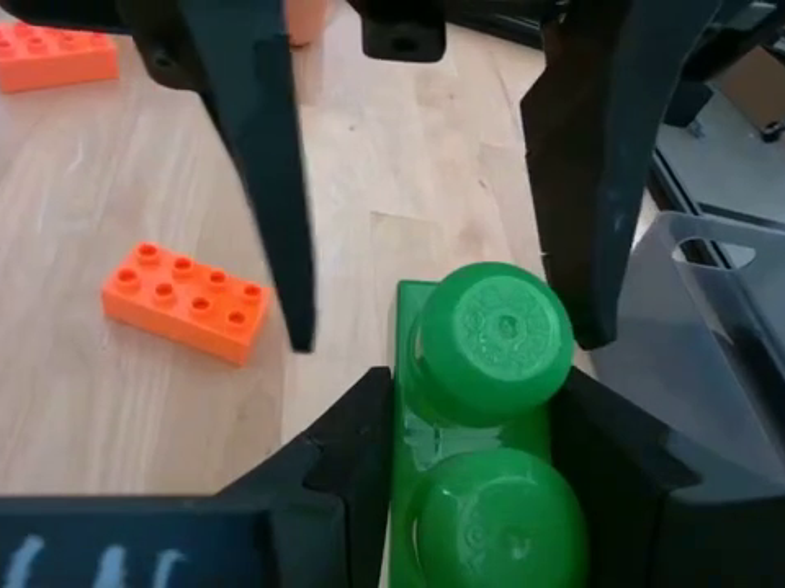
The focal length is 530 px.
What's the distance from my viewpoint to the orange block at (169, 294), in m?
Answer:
about 0.220 m
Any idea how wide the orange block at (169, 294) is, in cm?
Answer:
about 3.5 cm
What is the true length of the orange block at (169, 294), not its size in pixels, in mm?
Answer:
about 63 mm
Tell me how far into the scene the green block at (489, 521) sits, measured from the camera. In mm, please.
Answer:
about 75 mm
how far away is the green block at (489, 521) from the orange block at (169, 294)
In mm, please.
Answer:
about 185 mm
